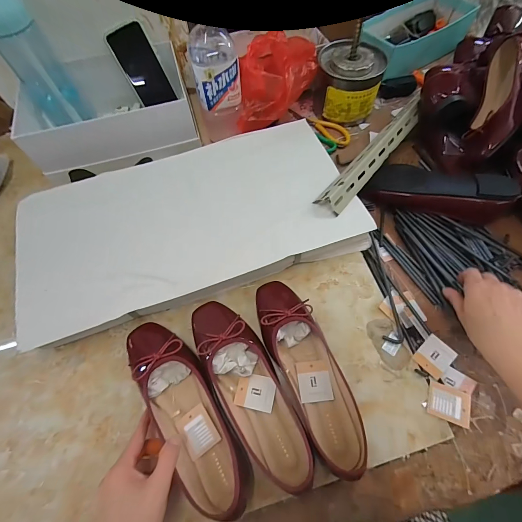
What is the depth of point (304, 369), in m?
0.360
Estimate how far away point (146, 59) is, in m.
0.575
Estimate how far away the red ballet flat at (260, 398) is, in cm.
37.2
